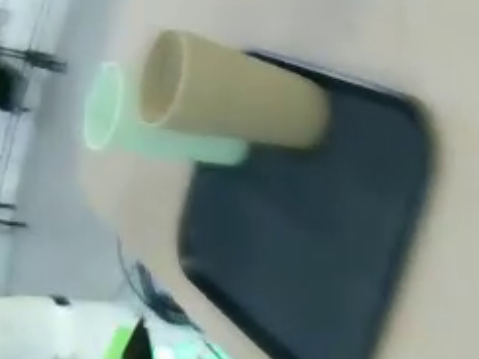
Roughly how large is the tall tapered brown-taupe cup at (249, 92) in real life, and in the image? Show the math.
Physical size ≈ 16.9 cm
Edge pixels: (141, 74), (327, 105)
Apparent size = √((327 − 141)² + (105 − 74)²) = 189 px
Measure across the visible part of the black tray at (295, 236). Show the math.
Physical size ≈ 26.3 cm
Edge pixels: (259, 344), (344, 79)
Apparent size = √((344 − 259)² + (344 − 79)²) = 278 px
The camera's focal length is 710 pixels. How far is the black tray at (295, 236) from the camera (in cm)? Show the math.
Distance from the camera = focal length × physical size / apparent size = 710 × 26.3 / 278 = 67.2 cm
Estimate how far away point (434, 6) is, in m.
0.571
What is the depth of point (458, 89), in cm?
53.8
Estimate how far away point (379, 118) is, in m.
0.595
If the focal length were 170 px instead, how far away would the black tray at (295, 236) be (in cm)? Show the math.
Distance from the camera = focal length × physical size / apparent size = 170 × 26.3 / 278 = 16.1 cm
